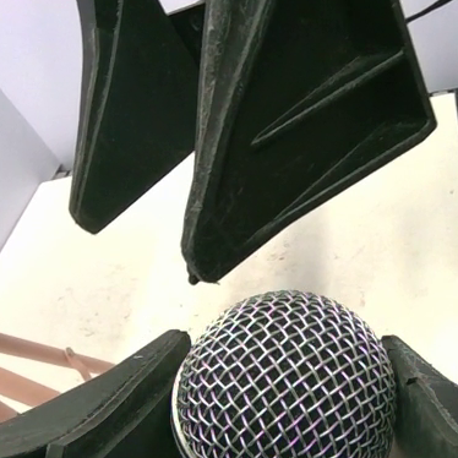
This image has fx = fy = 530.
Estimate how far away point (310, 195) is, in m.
0.15
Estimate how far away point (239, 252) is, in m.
0.14
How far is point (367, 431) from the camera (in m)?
0.10
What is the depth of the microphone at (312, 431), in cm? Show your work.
True size ~ 4.3 cm
Endpoints: (174, 431), (392, 431)
Size in pixels = 392 - 174 = 218 px
Distance from the camera = focal length * true size / size in pixels = 530 * 4.3 / 218 = 10.5 cm
